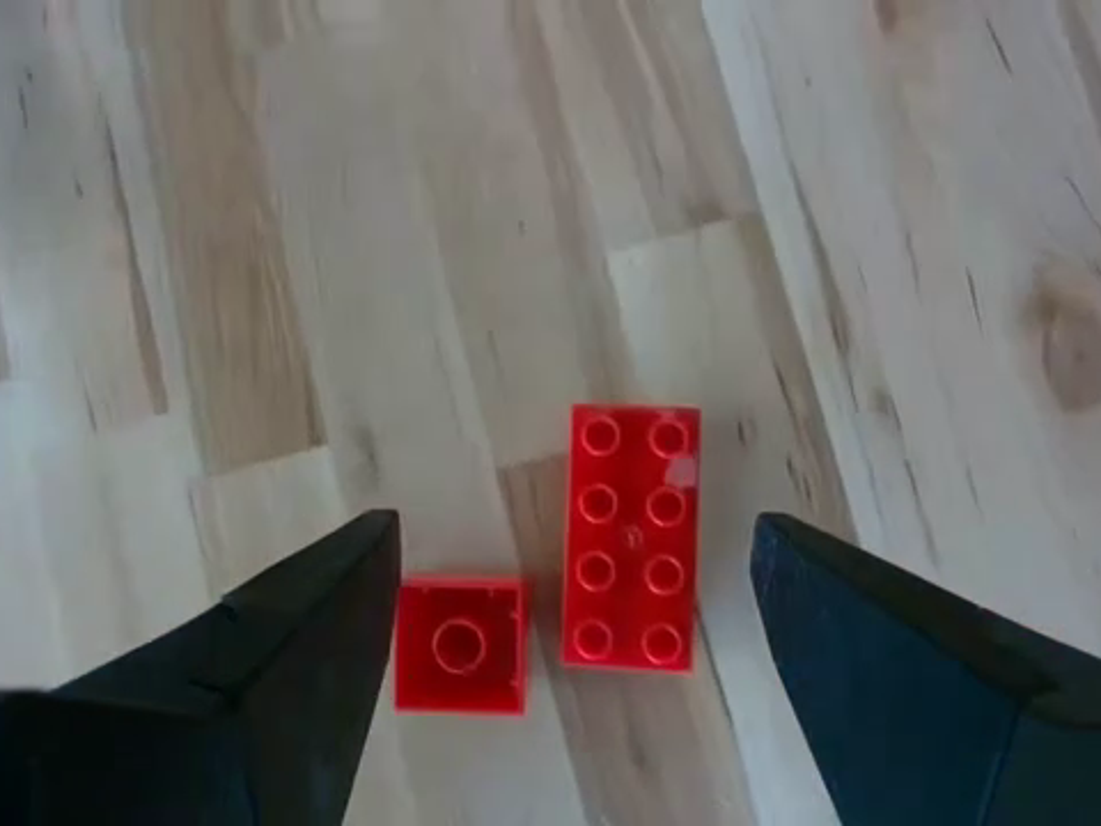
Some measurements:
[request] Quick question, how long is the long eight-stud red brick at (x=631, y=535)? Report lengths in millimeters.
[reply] Roughly 63 millimeters at its longest.
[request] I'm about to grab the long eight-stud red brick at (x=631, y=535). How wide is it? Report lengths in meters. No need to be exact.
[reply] Best guess: 0.03 meters.
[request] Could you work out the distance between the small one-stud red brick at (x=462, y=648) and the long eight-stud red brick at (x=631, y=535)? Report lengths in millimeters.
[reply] The distance is about 50 millimeters.
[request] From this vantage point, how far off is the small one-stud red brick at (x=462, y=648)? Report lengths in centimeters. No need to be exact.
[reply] Roughly 18 centimeters from the viewpoint.
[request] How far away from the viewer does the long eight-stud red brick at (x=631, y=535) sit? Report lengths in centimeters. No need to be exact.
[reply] Maybe 18 centimeters.
